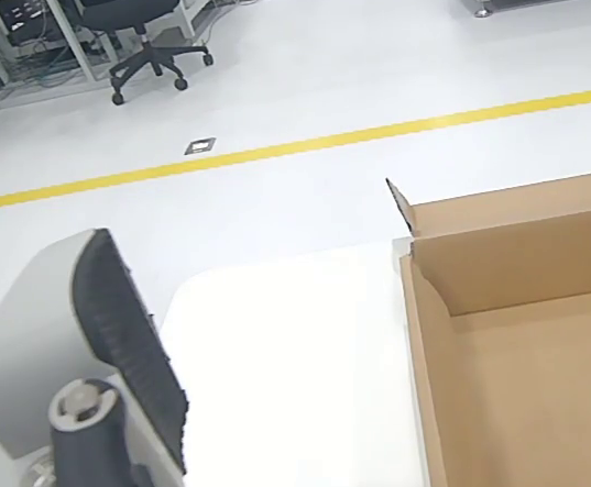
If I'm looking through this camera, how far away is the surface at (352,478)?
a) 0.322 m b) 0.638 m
a
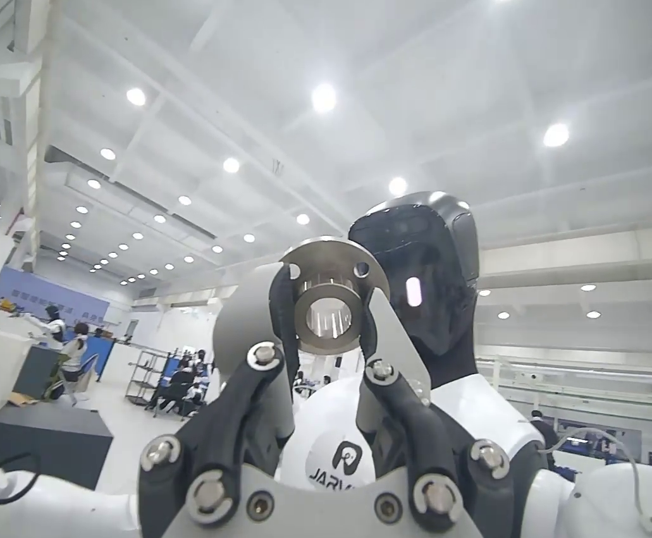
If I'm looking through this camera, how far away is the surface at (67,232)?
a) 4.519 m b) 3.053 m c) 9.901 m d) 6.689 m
d
